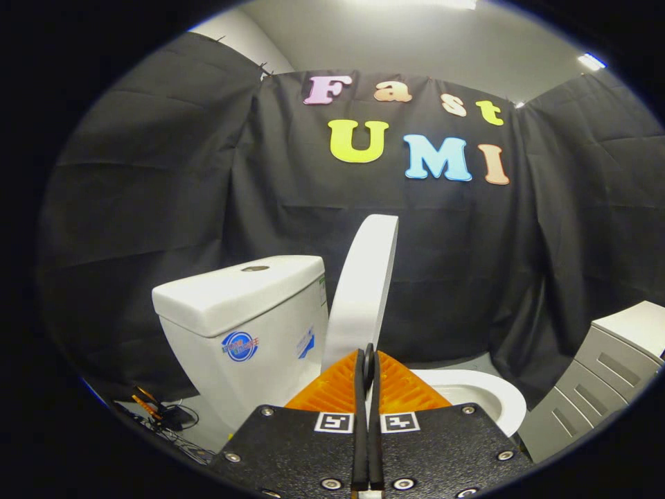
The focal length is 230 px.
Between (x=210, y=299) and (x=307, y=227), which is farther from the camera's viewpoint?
(x=307, y=227)

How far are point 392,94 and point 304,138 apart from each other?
0.737m

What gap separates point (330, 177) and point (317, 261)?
2.587 feet

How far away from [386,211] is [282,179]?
55.6 cm

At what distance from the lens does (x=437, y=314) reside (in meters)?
1.057

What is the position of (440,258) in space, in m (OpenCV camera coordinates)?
(0.540, 0.052, 1.053)

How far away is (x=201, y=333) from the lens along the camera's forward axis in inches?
7.01

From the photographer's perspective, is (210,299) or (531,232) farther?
(531,232)

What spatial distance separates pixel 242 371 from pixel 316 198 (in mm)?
1002

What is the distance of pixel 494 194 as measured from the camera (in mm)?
1032

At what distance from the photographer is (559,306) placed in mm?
640

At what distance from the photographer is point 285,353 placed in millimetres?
292

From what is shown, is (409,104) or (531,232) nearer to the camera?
(531,232)

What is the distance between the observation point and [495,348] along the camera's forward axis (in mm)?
1024

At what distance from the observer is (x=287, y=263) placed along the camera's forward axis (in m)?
0.417

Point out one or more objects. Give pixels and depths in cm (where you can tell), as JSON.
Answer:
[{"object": "gray cabinet", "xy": [615, 367]}, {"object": "white bowl", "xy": [487, 395]}, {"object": "tank", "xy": [248, 326], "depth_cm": 22.7}]

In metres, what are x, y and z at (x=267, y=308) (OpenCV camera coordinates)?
(-0.083, 0.080, 0.264)

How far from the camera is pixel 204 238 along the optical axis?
90.0cm
